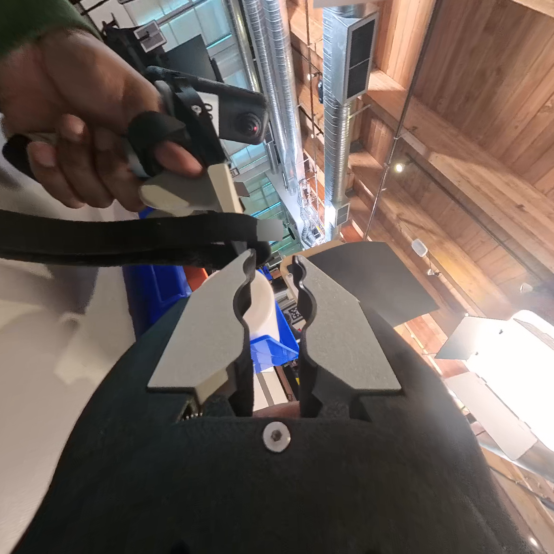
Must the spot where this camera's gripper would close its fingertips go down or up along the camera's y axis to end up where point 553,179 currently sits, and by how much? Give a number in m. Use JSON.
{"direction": "up", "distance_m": 0.812}

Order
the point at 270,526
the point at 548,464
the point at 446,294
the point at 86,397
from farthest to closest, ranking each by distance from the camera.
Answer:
the point at 446,294, the point at 548,464, the point at 86,397, the point at 270,526

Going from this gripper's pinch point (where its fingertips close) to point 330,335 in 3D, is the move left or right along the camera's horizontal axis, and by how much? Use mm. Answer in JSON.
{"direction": "right", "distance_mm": 20}

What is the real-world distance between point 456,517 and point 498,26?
318.9 cm

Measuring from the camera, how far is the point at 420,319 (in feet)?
16.112

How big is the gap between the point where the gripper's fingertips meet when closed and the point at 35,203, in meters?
0.185

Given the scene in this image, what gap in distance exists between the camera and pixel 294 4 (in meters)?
3.868

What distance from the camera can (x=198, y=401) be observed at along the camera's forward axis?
0.063m

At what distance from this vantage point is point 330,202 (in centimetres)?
464.8

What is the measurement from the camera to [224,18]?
4.777 metres

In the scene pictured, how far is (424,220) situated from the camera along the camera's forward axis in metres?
3.552

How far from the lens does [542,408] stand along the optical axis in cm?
44.9

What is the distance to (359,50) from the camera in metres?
2.275

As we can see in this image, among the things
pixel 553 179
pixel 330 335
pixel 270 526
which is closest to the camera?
pixel 270 526

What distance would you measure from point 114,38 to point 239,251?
458.8 cm

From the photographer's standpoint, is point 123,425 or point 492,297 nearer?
point 123,425

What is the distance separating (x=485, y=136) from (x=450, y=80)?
0.675m

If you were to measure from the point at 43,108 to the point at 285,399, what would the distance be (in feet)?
2.086

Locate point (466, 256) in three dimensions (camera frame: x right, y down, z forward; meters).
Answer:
(2.647, -0.288, 3.242)

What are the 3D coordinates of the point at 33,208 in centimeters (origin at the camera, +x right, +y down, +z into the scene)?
(-17.8, -5.0, 16.9)

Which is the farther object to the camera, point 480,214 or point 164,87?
point 480,214

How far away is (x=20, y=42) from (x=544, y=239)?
3.023 meters

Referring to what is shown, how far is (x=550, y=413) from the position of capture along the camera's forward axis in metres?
0.438

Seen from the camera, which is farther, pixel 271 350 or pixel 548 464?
pixel 548 464

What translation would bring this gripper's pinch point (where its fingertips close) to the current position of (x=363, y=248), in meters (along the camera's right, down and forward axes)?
(0.286, -0.080, 0.614)

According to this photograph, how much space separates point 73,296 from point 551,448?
829 millimetres

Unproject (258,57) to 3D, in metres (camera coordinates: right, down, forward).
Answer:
(-0.373, -4.400, 4.655)
